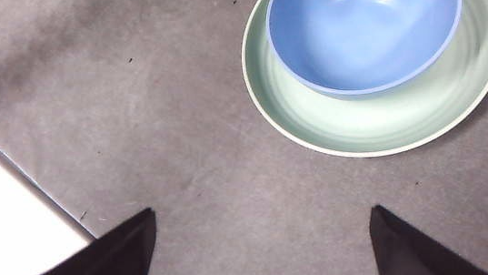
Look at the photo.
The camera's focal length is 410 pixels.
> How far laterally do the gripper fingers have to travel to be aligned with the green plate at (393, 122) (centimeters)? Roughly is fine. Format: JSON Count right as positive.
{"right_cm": 10}
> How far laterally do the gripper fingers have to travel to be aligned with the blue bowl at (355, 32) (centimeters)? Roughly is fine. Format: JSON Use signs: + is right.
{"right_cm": 8}
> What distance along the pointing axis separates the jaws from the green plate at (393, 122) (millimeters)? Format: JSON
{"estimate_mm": 190}
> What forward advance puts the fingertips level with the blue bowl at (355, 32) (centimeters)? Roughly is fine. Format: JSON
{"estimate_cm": 26}
